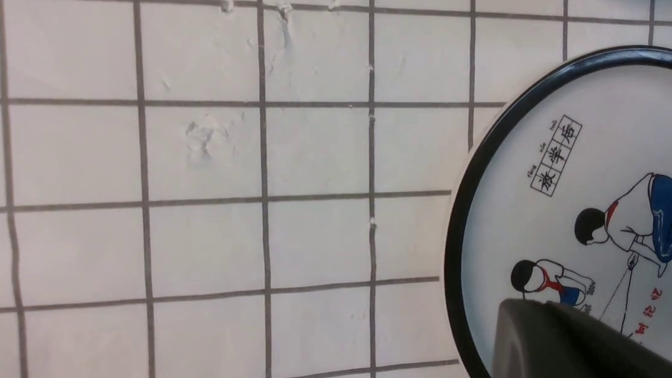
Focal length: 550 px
Depth check: which is nearer the camera, point (244, 91) or the black-rimmed cartoon plate located at (600, 213)? Tell me briefly.
It looks like point (244, 91) is nearer.
Depth check: which is nearer the camera, point (96, 229) or point (621, 133)? Tell me briefly.
It looks like point (96, 229) is nearer.
Depth check: which is nearer the camera, point (623, 377) or point (40, 372)? Tell me briefly.
It looks like point (623, 377) is nearer.
Quick check: how far is point (96, 229) from the black-rimmed cartoon plate located at (600, 213)? Tell me briefly.
Around 22.4 cm.
What's the straight distance from point (623, 377) over to point (317, 202)? Tell me briefly.
About 15.9 cm apart.
Estimate how far from the lens point (317, 202) is. Tell me briefly.
Roughly 23.6 cm from the viewpoint.
